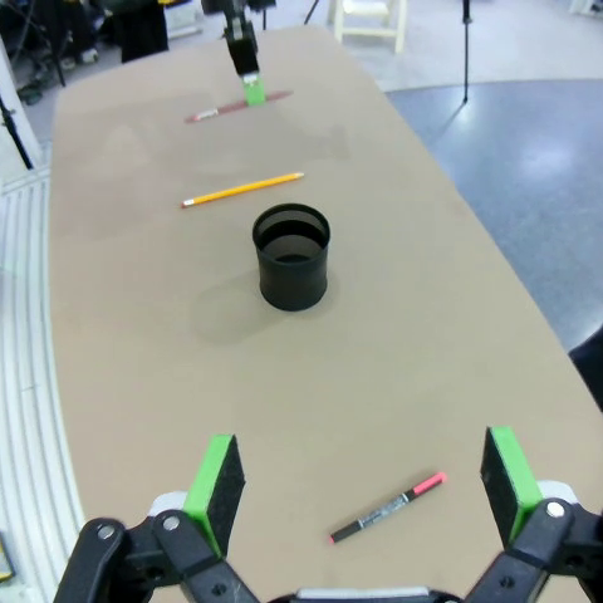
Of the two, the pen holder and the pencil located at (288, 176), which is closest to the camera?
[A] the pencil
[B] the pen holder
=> [B]
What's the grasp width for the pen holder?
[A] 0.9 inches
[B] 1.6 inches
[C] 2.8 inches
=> [C]
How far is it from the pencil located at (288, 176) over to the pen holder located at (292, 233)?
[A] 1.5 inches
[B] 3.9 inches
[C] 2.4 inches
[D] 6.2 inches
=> [D]
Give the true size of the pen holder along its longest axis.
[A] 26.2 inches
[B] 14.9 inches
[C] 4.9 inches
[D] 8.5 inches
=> [C]
